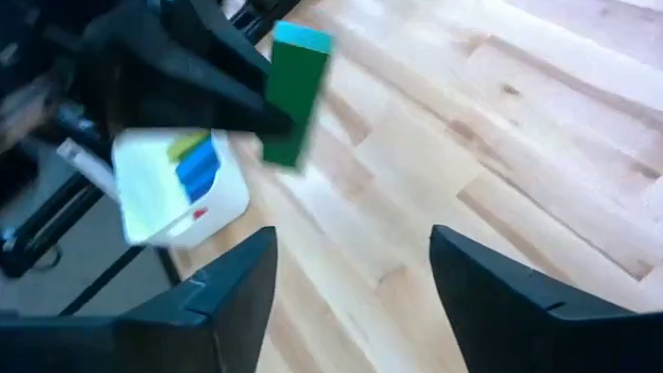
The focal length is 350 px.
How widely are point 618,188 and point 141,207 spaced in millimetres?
530

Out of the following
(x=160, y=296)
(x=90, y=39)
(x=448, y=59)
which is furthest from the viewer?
(x=448, y=59)

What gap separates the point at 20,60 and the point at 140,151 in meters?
0.431

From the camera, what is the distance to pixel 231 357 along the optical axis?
0.219ft

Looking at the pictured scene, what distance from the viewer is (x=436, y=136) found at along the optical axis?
0.397 meters

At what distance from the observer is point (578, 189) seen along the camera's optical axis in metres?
0.324

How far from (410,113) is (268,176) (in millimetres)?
202

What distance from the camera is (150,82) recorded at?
13.0 cm

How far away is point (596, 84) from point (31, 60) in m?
0.445

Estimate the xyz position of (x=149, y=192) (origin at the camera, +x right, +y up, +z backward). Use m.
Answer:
(-0.258, -0.008, -0.486)

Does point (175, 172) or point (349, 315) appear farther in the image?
point (175, 172)

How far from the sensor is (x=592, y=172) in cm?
32.4

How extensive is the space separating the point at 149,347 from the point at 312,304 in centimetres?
36.0

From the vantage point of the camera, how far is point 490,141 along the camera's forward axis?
0.371 m

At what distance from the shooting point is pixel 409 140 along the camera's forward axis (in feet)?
1.339

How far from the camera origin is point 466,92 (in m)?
0.402

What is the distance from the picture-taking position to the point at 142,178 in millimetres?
501

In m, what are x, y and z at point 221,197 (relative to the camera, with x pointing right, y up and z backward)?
(-0.135, -0.014, -0.422)

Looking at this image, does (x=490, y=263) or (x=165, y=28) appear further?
(x=165, y=28)

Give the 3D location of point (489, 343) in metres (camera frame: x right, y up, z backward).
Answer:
(0.035, -0.035, -0.076)

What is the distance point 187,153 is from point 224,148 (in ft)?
0.251

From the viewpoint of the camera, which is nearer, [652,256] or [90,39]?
[90,39]

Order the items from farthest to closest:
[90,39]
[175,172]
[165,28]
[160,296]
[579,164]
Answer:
[175,172] > [579,164] > [165,28] > [90,39] > [160,296]
